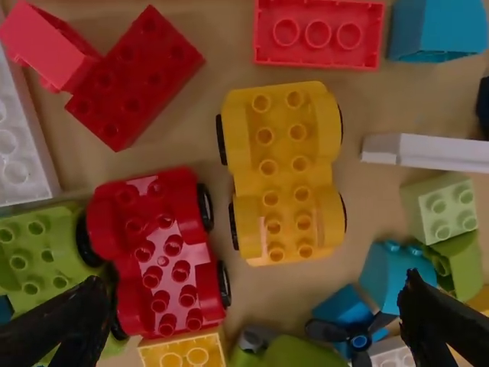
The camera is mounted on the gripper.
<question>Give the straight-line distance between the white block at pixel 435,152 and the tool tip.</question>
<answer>Around 109 millimetres</answer>
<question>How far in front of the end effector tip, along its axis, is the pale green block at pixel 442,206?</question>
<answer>Around 76 millimetres</answer>
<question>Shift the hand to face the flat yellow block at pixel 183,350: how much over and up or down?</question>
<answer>40 millimetres to the left; 92 millimetres down</answer>
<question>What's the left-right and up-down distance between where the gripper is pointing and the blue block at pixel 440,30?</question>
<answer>87 millimetres to the right; 77 millimetres up</answer>
